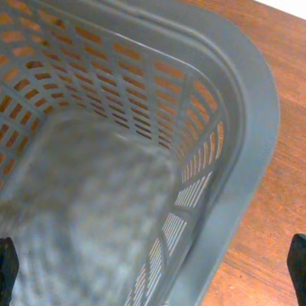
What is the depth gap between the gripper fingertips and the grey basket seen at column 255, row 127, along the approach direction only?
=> ~63 millimeters
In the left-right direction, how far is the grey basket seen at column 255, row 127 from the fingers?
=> 53 millimeters right
